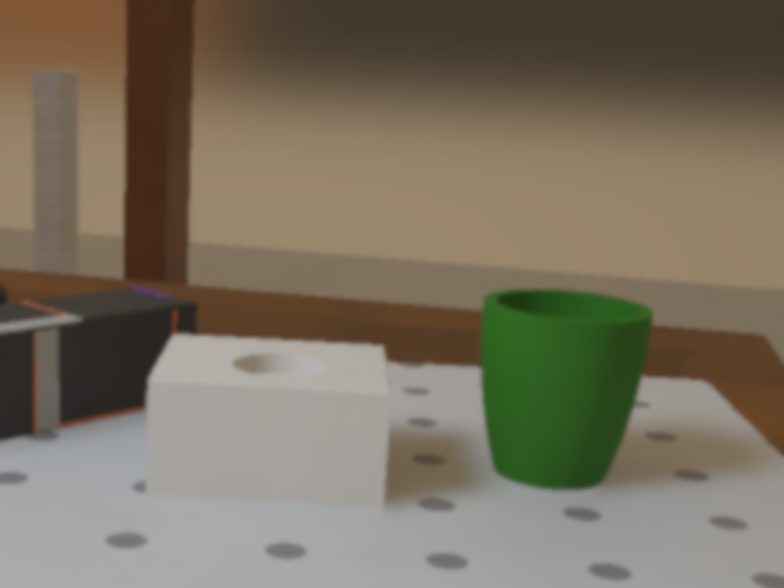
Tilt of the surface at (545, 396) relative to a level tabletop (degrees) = 83 degrees
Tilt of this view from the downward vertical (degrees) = 79 degrees
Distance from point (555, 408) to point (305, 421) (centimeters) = 8.3 cm
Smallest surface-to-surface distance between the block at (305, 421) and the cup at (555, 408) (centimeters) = 3.2 cm
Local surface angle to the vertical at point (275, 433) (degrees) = 0 degrees
